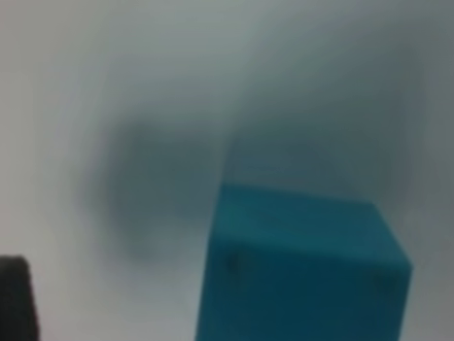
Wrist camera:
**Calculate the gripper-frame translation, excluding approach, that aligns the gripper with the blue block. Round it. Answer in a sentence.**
For the TCP to aim directly at the blue block, the required in-plane correction is 1cm right and 0cm up.

